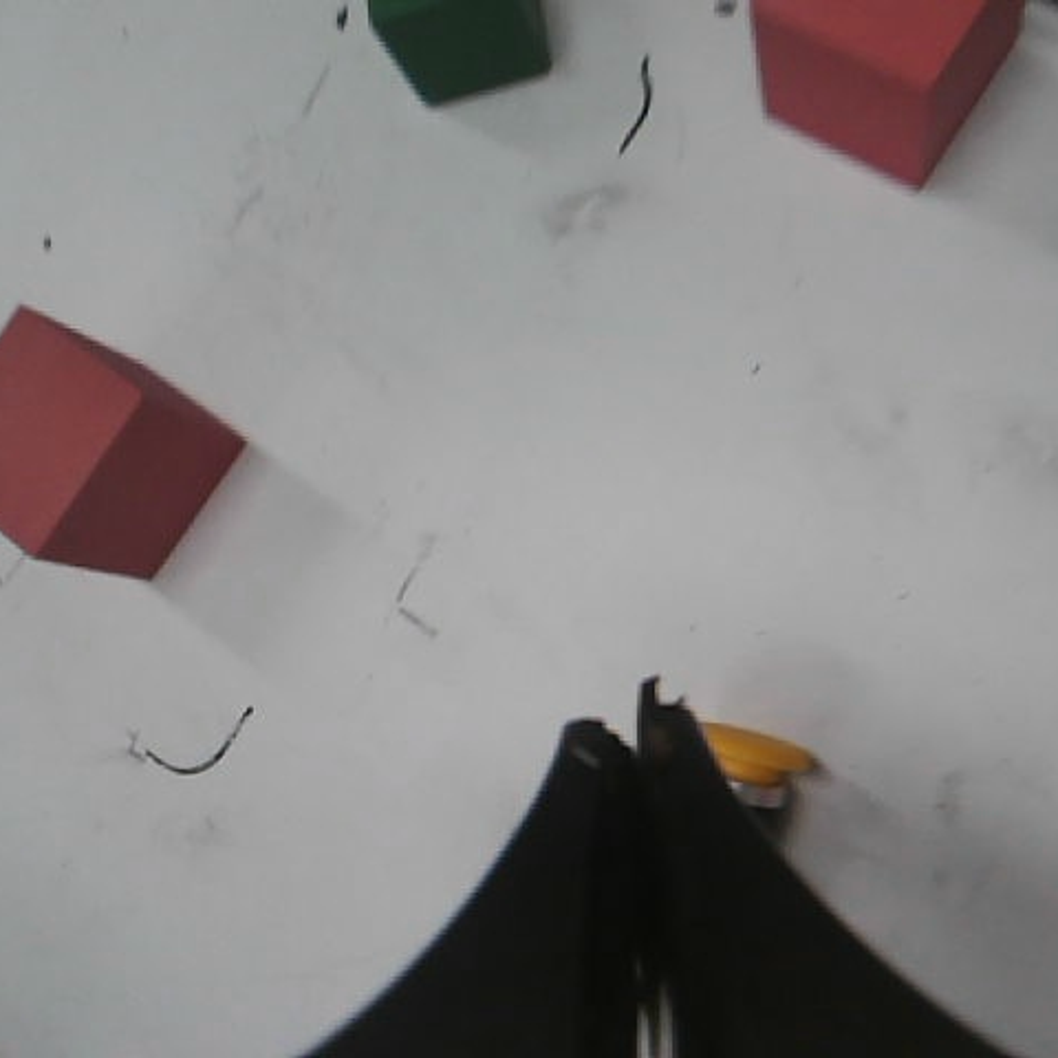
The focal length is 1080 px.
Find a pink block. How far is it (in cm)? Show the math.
Position in the image: (880, 78)
Edges: (763, 93), (979, 93)
Span in pixels = 979 − 763 = 216 px
Physical span ≈ 6.7 cm
Depth = focal length × physical span / span in pixels = 1080 × 6.7 / 216 = 33.5 cm
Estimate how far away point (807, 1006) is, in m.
0.065
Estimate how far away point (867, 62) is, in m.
0.304
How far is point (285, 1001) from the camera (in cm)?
35.3
